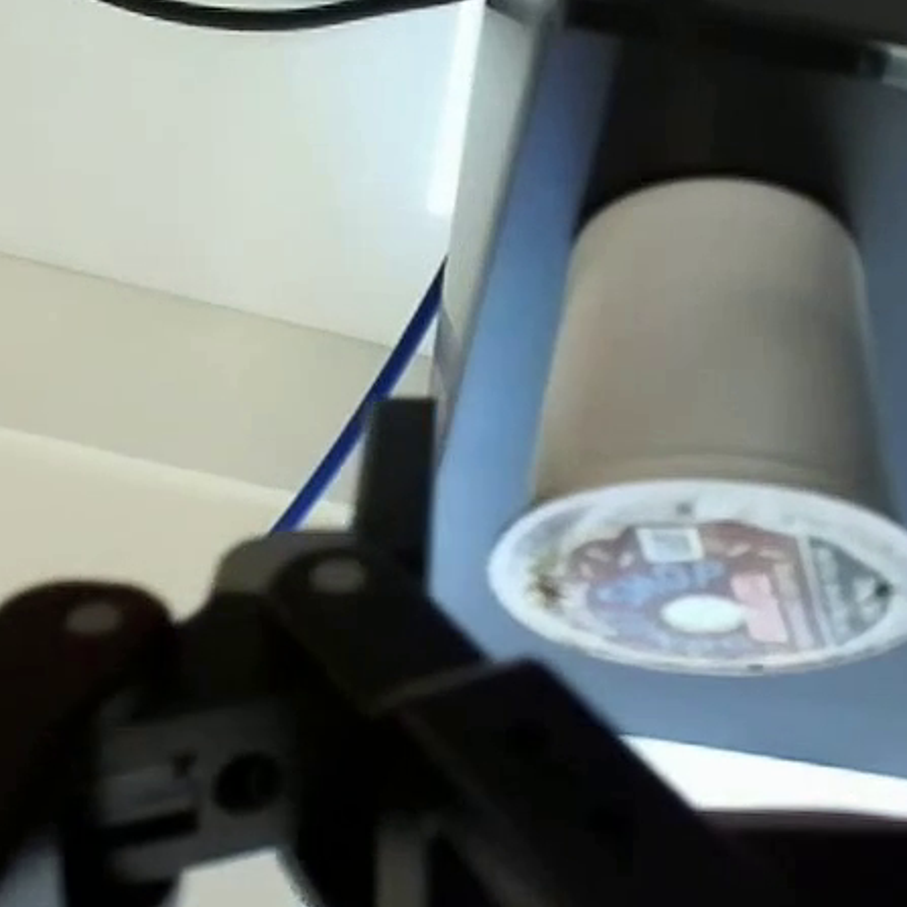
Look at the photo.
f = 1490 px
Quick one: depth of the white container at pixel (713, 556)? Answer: 16.3 centimeters
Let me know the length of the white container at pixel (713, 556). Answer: 5.9 centimeters
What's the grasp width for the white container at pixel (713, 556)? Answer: 4.0 centimeters
